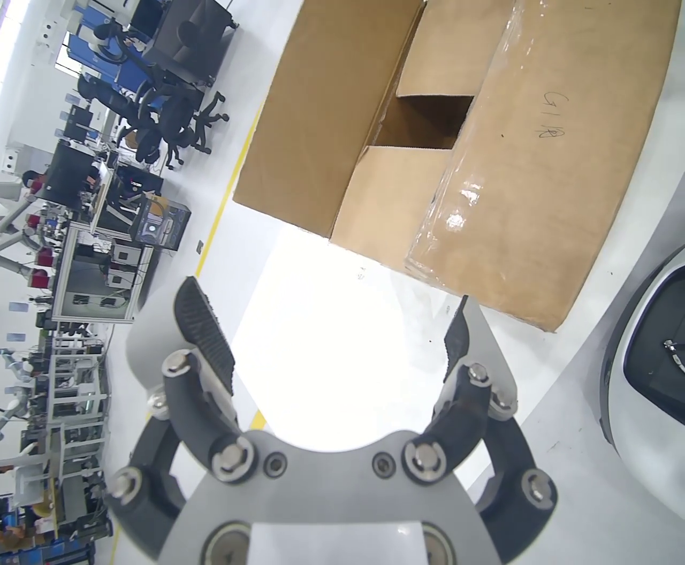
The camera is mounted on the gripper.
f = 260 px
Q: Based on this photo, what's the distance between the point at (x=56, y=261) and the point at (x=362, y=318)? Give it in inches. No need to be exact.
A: 142 in
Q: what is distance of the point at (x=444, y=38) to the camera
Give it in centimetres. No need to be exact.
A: 24 cm
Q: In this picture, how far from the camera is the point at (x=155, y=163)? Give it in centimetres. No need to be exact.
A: 343 cm
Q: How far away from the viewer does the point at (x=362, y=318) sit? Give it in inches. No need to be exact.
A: 18 in
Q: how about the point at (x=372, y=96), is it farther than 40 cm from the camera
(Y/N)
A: N
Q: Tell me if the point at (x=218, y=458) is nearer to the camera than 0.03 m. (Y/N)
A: N
